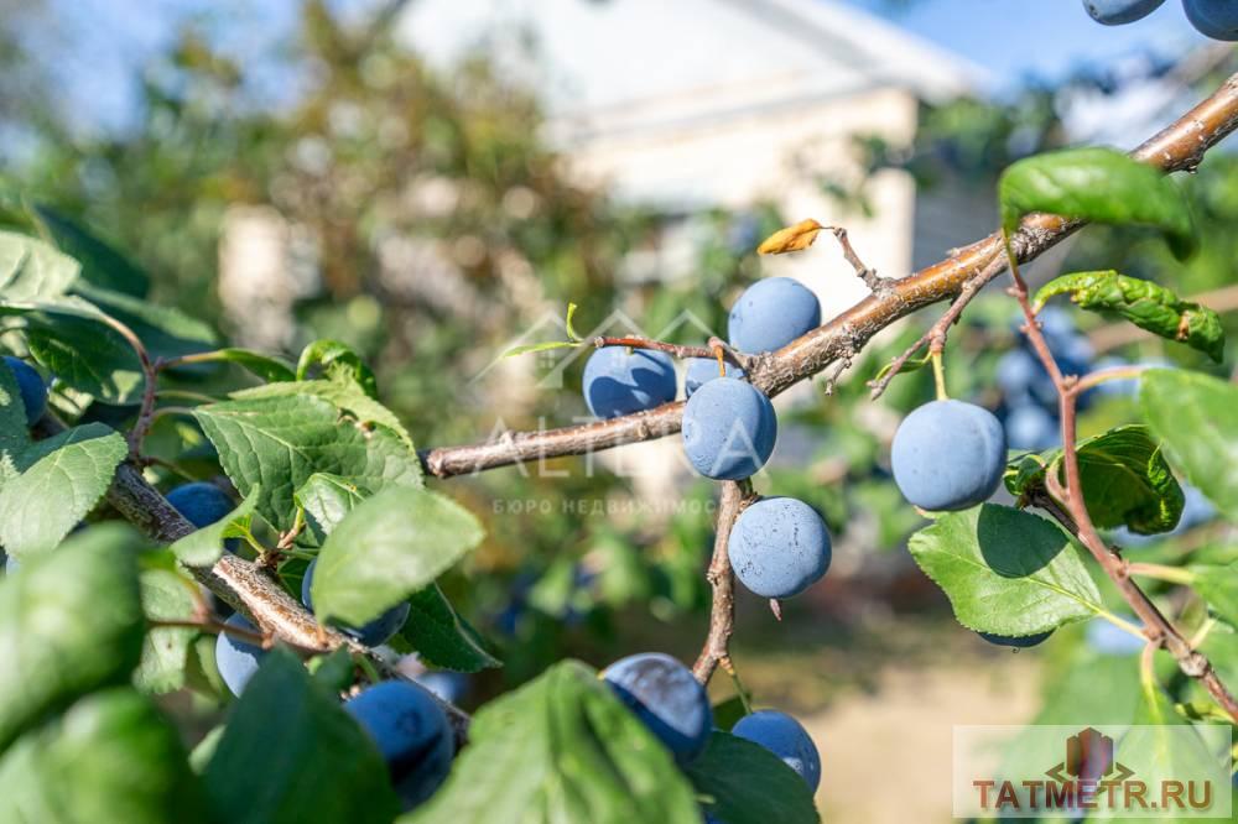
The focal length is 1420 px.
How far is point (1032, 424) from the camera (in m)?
0.512
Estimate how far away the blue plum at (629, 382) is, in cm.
31.2
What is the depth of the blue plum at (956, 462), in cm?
26.7
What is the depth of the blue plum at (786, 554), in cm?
27.0
